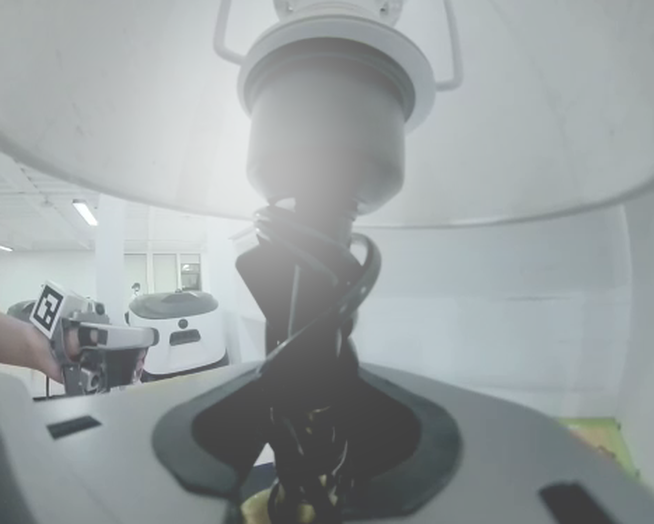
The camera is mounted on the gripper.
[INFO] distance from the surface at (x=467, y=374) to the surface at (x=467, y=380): 1.4 cm
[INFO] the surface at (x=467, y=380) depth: 41.4 cm
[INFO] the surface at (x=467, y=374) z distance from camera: 41.6 cm
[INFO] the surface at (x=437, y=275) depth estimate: 48.7 cm
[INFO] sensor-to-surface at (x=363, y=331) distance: 64.5 cm
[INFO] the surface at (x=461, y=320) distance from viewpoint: 44.4 cm
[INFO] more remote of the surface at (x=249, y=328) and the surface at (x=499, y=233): The surface at (x=249, y=328)
